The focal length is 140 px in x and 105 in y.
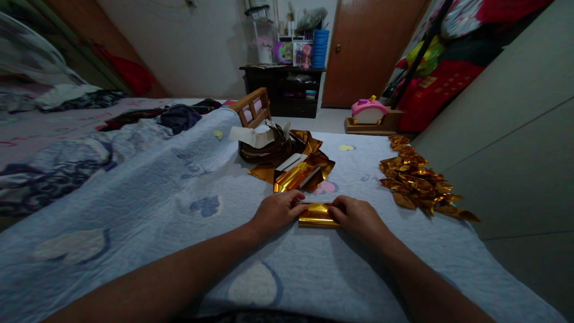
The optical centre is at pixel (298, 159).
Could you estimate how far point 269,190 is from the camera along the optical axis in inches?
14.36

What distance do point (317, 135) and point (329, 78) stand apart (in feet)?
6.41

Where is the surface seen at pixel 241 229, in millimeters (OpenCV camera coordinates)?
(-98, 159, 238)

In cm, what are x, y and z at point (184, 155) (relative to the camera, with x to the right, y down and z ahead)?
(-33.2, -1.4, 40.4)

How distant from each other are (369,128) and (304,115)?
40.96 inches

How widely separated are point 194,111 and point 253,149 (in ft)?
1.21

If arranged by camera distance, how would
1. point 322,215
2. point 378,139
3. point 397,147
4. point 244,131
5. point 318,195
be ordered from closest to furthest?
point 322,215, point 318,195, point 244,131, point 397,147, point 378,139

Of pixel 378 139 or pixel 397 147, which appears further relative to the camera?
pixel 378 139

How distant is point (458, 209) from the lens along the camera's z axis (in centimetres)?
30.8

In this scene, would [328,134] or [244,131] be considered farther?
[328,134]

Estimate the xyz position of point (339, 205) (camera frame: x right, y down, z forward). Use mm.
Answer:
(88, 132, 303)

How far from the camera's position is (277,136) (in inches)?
15.98

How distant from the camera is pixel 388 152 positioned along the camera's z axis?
50.7 centimetres

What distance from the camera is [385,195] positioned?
1.154 ft

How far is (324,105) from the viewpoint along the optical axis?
7.672ft

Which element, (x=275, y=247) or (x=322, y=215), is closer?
(x=275, y=247)

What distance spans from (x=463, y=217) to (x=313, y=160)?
38.1cm

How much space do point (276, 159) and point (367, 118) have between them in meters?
0.93

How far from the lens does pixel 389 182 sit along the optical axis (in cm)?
37.5

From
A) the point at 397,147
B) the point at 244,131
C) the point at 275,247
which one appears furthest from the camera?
the point at 397,147

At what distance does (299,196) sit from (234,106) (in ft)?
2.05

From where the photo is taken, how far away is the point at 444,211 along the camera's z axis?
0.32 metres

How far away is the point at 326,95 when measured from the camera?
2175 mm
